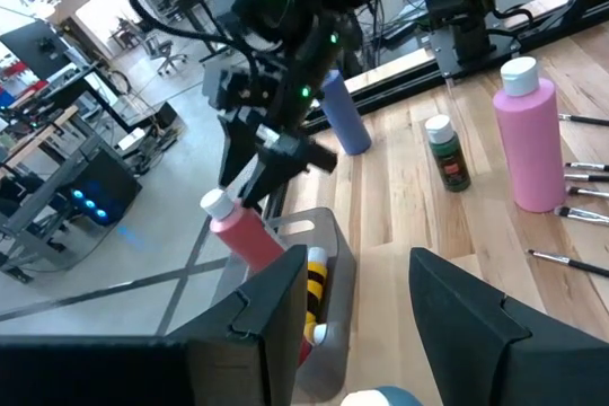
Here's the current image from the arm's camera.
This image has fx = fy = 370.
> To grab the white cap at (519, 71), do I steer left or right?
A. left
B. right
B
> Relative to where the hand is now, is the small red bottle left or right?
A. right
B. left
B
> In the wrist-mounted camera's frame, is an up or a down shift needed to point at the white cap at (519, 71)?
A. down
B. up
B
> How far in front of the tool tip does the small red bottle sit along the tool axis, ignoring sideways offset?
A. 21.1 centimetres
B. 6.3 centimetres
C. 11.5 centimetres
A
